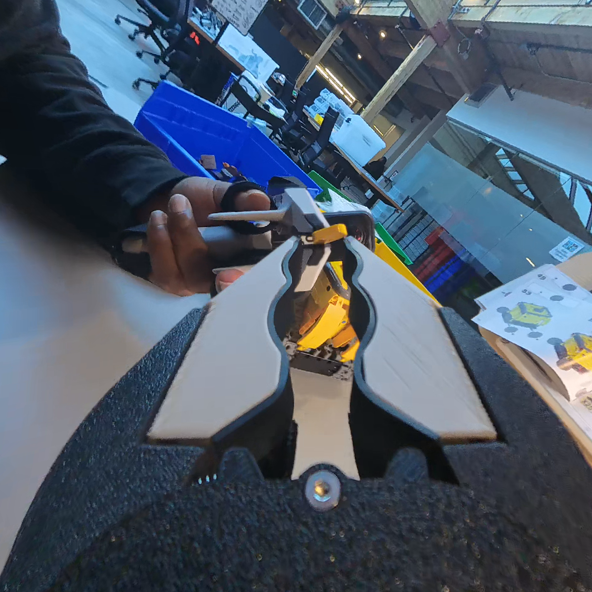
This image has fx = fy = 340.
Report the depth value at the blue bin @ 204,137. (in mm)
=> It's 616 mm away.
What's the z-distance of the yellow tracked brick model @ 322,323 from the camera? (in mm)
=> 317 mm or so.
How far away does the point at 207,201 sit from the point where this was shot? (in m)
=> Depth: 0.245 m.
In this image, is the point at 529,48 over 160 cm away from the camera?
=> Yes.
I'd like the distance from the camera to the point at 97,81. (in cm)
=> The point at 97,81 sits about 241.8 cm away.
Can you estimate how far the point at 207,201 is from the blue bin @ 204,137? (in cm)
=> ~44.6 cm
